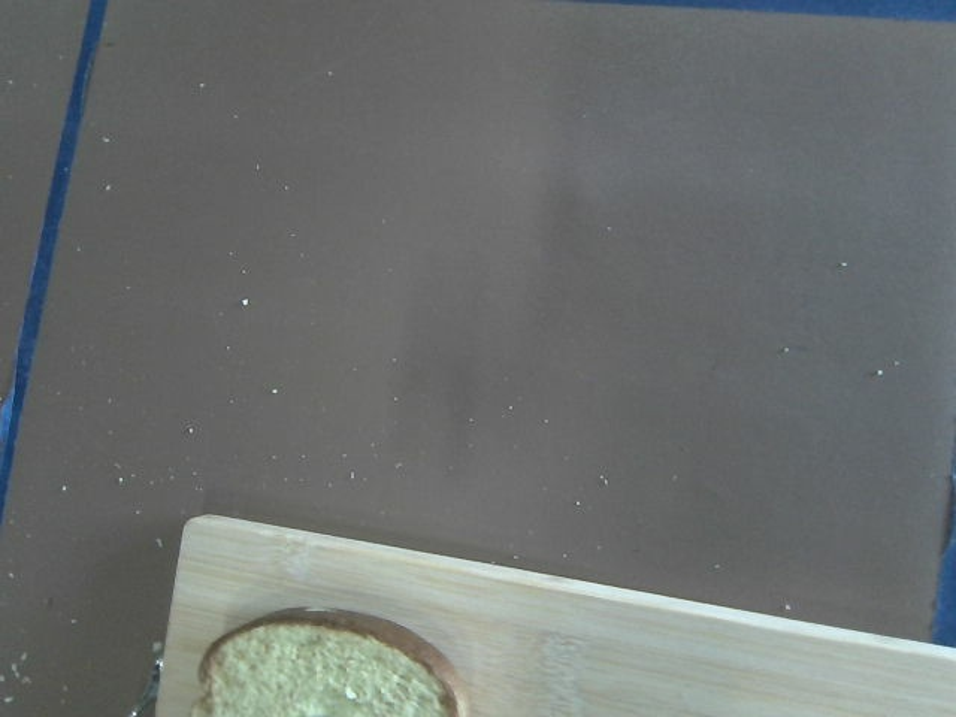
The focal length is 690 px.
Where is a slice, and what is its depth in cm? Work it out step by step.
Position in the image: (293, 663)
Edge pixels: (202, 662), (448, 662)
Size in the image = 448 - 202 = 246 px
True size ≈ 9.5 cm
Depth = focal length · true size / size in the image = 690 · 9.5 / 246 = 26.6 cm
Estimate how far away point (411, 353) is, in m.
0.298
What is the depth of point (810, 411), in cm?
26.7
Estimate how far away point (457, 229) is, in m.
0.298
